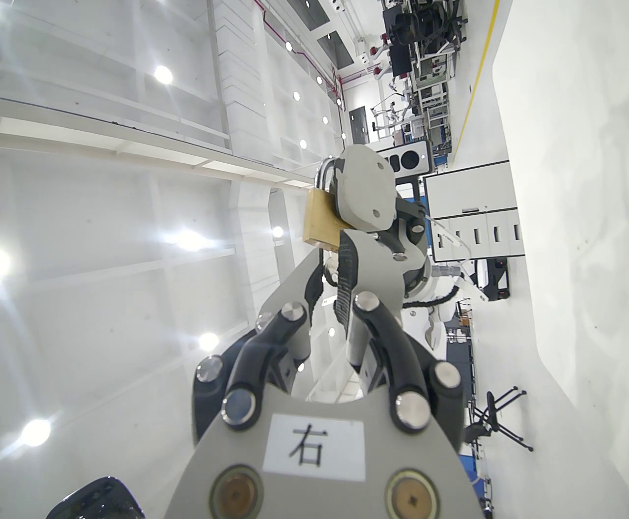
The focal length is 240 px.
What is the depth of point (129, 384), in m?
2.588
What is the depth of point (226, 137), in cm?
404.2
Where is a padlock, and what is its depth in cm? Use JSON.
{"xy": [320, 220], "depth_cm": 13.8}
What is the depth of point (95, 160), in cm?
247.8
